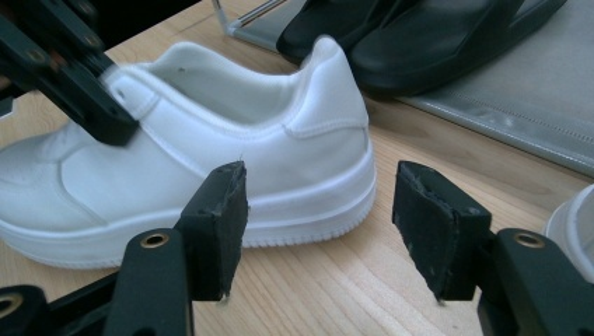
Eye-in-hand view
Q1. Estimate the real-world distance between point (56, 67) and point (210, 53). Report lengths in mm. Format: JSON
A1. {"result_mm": 78}

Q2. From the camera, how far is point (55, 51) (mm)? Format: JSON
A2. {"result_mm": 156}

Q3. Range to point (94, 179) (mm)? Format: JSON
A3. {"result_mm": 168}

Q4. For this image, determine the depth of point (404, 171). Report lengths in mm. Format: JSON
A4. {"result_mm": 93}

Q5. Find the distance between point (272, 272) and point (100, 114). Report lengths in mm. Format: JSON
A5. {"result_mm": 129}

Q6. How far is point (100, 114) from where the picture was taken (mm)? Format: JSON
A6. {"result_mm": 139}

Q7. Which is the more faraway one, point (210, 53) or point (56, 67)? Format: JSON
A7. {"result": "point (210, 53)"}

